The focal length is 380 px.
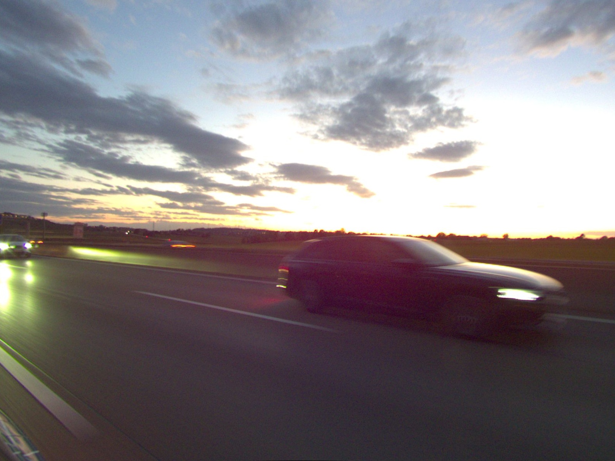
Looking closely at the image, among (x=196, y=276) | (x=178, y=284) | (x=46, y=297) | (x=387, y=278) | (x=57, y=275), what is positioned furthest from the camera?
(x=57, y=275)

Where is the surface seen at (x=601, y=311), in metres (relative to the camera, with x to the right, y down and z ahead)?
(5.49, 1.46, 7.19)

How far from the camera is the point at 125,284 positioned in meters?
11.9

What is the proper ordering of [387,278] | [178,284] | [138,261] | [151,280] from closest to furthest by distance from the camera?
[387,278] → [178,284] → [151,280] → [138,261]

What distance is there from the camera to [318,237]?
8.86 m

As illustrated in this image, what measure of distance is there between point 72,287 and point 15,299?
6.39 feet

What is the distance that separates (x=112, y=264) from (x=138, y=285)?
11.0m

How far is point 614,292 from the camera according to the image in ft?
23.7

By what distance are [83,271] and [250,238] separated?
36.8 feet

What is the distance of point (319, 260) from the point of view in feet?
24.0

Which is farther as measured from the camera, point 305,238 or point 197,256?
point 197,256

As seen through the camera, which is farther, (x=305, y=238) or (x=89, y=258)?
(x=89, y=258)

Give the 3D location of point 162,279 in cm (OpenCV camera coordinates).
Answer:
(-497, 164, 1313)

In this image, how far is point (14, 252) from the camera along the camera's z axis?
28.4 m

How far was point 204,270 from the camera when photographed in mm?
15656

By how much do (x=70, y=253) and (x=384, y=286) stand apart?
1050 inches

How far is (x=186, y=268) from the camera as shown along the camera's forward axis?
16535 millimetres

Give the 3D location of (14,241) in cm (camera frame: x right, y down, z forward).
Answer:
(-2272, 79, 2953)

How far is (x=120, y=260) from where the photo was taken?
21184 mm

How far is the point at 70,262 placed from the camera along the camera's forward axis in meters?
22.3

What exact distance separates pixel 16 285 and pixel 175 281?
15.5 feet

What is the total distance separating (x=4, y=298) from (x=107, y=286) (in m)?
2.55

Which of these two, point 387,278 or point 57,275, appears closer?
point 387,278
